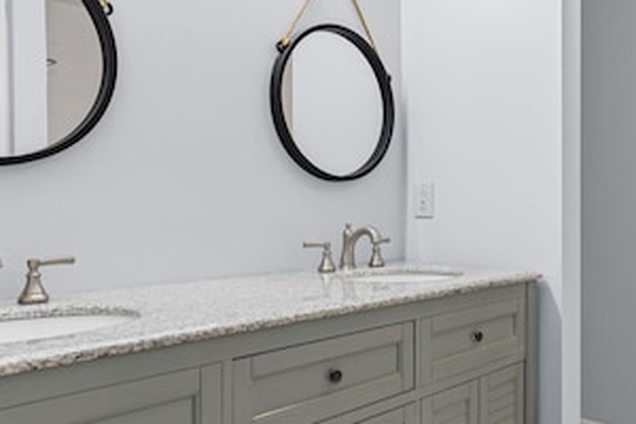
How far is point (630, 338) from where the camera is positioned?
8.43 ft

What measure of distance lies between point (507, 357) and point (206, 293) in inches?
31.2

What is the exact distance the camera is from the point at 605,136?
105 inches

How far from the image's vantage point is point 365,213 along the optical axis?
83.6 inches

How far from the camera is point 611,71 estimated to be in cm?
264

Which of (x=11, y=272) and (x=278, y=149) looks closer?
(x=11, y=272)

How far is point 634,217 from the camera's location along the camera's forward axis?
8.40 ft

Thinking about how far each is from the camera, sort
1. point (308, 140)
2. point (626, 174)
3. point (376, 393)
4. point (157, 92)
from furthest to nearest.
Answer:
point (626, 174), point (308, 140), point (157, 92), point (376, 393)

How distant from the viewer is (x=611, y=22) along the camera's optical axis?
8.67 ft

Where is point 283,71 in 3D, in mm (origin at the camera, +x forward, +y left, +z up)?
(1887, 84, 388)

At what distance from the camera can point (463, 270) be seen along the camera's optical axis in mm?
1955

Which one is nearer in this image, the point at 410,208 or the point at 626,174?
the point at 410,208

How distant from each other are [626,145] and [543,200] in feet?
3.44

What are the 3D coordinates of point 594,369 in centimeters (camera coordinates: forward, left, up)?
(269, -120, -69)

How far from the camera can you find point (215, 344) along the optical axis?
3.61 feet

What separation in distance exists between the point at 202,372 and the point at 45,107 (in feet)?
2.38

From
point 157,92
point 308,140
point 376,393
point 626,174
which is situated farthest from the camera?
point 626,174

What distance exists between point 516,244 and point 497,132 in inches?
13.5

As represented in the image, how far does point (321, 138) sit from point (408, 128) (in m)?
0.36

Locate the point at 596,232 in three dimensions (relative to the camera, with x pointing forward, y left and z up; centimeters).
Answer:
(270, -121, -9)

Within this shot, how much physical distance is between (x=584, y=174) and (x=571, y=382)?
1227mm

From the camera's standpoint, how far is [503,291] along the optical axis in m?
1.69

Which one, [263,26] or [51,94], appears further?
[263,26]
